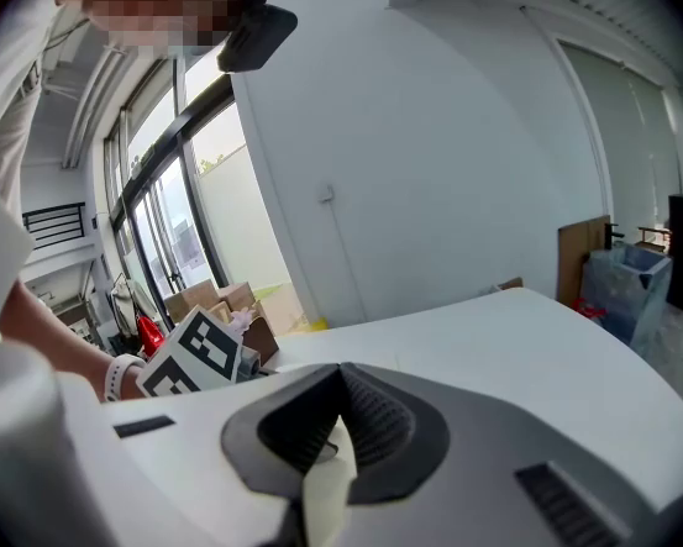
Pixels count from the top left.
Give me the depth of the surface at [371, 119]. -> around 0.793 metres
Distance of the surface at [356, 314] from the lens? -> around 1.118 metres
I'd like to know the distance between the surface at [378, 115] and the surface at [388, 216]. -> around 0.541 metres
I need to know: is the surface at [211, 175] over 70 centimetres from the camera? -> yes
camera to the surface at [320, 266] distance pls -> around 1.078 metres
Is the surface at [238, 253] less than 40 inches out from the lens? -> no
